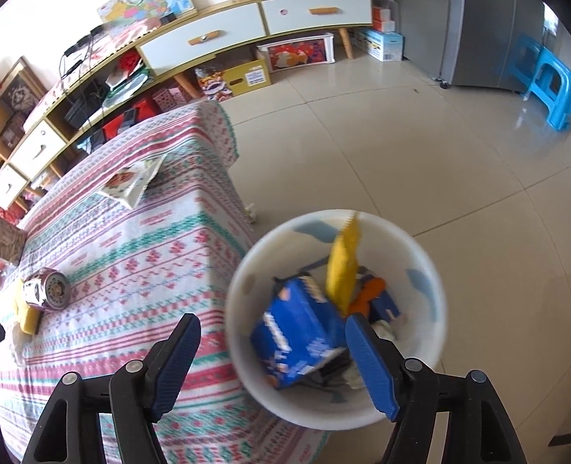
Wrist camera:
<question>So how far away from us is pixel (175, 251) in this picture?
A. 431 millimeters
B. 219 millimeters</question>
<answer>B.</answer>
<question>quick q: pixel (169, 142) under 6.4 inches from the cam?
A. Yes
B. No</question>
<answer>B.</answer>
